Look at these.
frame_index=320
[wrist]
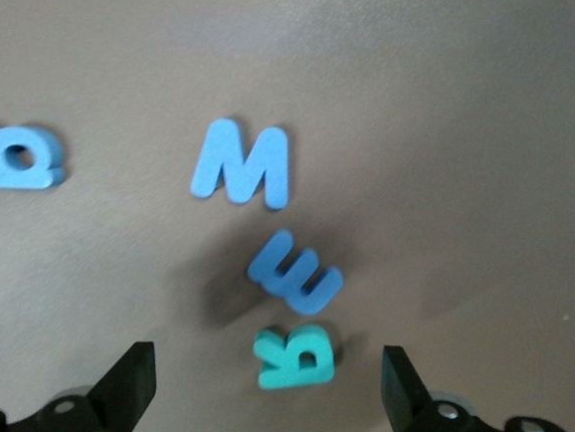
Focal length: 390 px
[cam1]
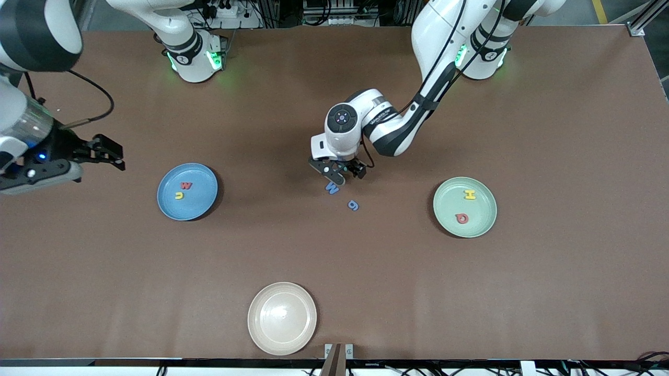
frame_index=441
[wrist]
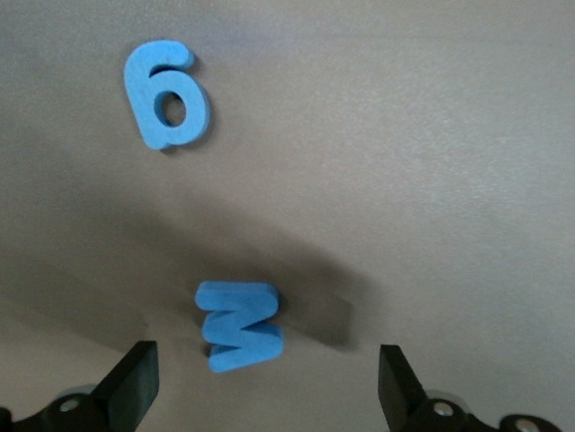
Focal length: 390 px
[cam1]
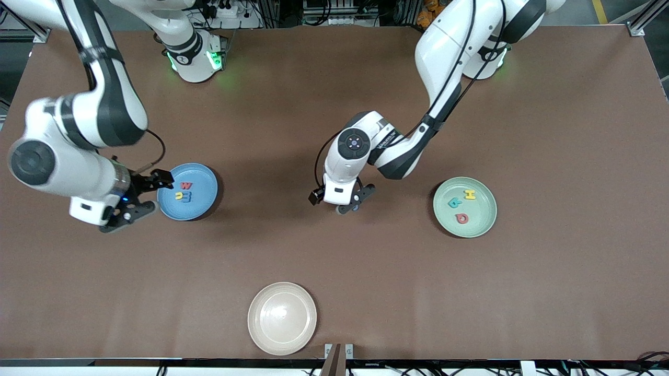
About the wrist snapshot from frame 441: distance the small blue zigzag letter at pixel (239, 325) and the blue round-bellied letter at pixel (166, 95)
3.5 in
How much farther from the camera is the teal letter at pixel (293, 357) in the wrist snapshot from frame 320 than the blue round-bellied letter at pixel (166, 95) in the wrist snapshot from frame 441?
1.5 in
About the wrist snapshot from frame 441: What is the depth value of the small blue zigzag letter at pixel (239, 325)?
5.9 in
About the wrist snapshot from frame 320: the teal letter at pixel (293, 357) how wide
1.2 in
